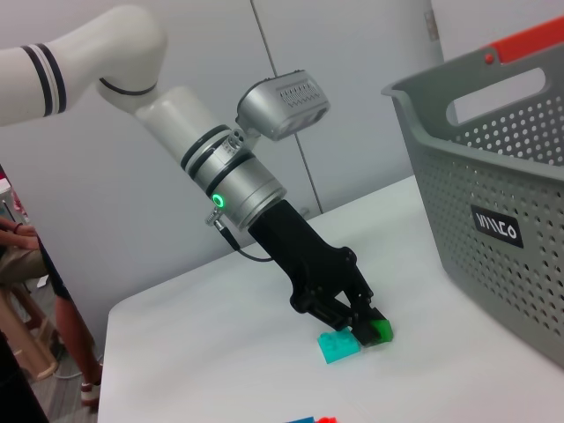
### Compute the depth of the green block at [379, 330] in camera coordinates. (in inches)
19

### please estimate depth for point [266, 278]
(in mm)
690

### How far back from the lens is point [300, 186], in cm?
87

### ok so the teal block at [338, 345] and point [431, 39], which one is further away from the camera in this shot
point [431, 39]

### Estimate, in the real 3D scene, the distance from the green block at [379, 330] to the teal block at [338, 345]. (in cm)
4

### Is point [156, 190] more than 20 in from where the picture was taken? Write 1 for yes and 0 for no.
1

